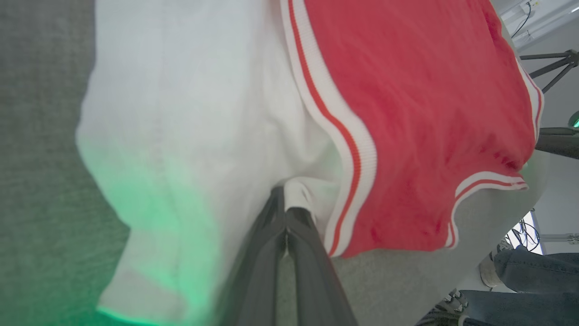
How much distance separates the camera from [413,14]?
16.9 cm

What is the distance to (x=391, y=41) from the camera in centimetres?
15.0

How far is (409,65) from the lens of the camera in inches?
6.15

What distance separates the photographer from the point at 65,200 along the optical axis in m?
0.062

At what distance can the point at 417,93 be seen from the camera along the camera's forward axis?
15.1 centimetres

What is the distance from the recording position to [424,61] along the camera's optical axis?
16.6 centimetres

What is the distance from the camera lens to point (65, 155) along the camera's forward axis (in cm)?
6.2

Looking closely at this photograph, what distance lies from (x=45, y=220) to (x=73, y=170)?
1.5cm

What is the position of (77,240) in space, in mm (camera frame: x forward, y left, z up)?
(63, 62, -25)

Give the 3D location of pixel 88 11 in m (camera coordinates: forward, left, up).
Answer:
(0.068, 0.064, 0.047)

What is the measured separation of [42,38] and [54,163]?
0.038 m

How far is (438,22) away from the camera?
191 millimetres

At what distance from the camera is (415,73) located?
0.158 meters

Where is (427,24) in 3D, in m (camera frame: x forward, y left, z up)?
(0.180, -0.117, 0.110)

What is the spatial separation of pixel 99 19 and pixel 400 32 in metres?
0.171

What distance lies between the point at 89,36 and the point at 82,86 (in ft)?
0.056

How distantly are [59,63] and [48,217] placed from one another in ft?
0.146
